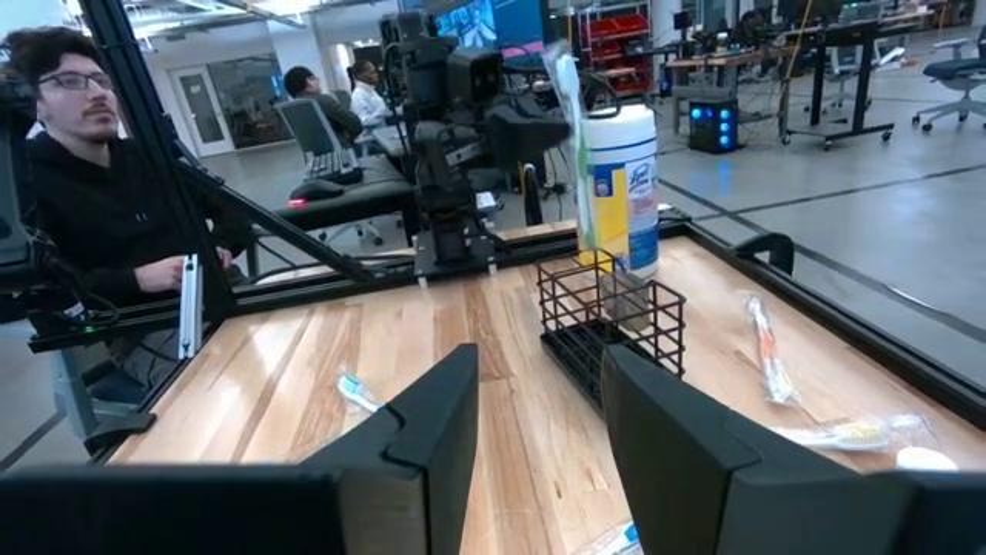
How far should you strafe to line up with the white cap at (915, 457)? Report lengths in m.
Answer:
right by 0.283
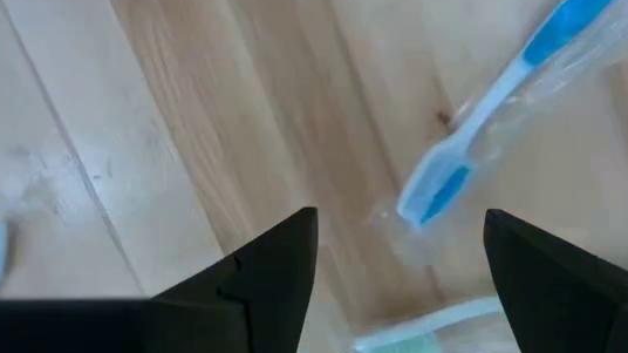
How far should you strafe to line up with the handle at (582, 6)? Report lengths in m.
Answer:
right by 0.055
